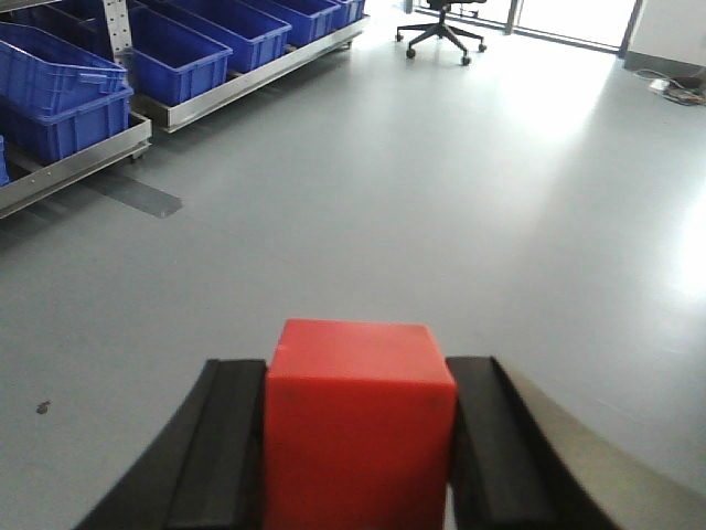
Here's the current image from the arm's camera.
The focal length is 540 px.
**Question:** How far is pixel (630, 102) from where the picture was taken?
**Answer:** 3.184 m

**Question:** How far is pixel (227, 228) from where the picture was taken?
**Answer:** 1.863 m

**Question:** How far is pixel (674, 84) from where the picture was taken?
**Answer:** 3.476 m

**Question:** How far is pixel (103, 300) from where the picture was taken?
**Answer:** 1.540 m

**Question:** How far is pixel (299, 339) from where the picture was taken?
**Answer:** 0.110 m

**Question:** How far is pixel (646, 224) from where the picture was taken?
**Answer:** 2.111 m

